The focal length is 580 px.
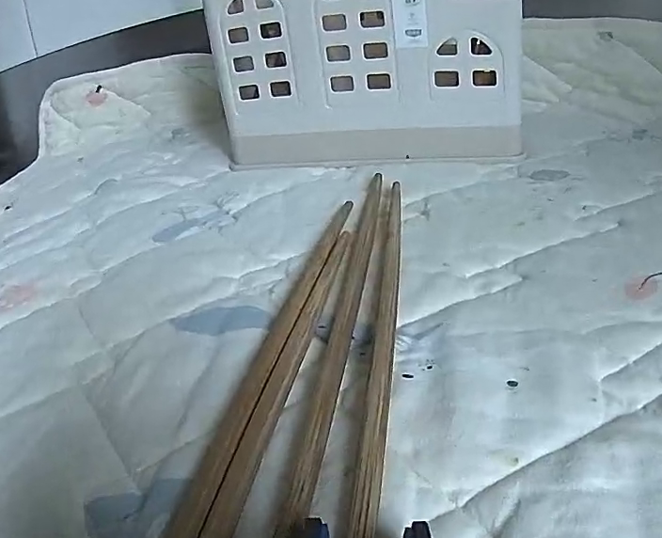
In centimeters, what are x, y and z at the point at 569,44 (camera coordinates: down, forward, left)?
(-18.9, 41.4, -18.4)

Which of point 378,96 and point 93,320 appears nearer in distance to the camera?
point 93,320

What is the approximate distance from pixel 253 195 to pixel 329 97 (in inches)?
3.03

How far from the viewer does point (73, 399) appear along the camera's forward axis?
189mm

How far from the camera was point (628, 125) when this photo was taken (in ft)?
1.304

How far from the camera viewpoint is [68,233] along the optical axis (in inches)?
13.28

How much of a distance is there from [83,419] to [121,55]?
18.90 inches

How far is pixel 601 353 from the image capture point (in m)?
0.169

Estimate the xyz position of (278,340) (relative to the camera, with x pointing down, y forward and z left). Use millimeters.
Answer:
(24, 194, 18)

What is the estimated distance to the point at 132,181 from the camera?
40.7cm

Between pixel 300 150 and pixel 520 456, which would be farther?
pixel 300 150

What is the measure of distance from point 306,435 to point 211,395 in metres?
0.041

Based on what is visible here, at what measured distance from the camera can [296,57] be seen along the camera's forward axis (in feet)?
1.106

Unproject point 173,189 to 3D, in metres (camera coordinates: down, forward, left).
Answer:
(-0.054, 0.368, 0.102)

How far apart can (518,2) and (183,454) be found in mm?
293

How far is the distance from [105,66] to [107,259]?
14.42 inches

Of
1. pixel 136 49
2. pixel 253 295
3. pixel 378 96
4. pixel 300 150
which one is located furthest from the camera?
pixel 136 49

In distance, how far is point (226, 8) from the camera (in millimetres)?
332

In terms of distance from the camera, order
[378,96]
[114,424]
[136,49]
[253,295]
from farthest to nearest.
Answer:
1. [136,49]
2. [378,96]
3. [253,295]
4. [114,424]

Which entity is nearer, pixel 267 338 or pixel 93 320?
pixel 267 338

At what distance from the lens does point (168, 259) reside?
274mm

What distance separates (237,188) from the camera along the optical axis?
1.139ft
